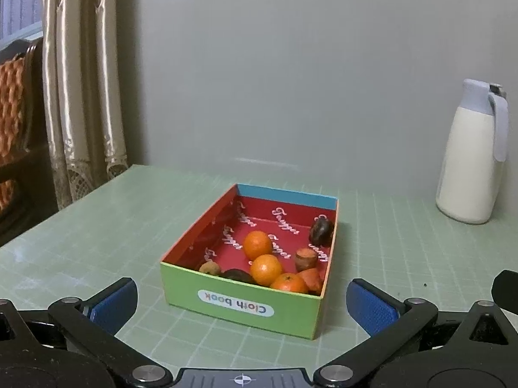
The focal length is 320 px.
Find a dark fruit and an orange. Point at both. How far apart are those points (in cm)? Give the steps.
Dark fruit: at (323, 229), depth ≈ 43.6 cm
Orange: at (256, 243), depth ≈ 40.4 cm
Offset across the image ≈ 9.6 cm
Depth offset = 43.6 - 40.4 = 3.2 cm
Total distance = √(offset across the image² + depth offset²) = √(9.6² + 3.2²) = 10.1 cm
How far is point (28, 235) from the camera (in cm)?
44.9
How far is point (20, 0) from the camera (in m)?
1.034
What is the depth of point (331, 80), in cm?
62.0
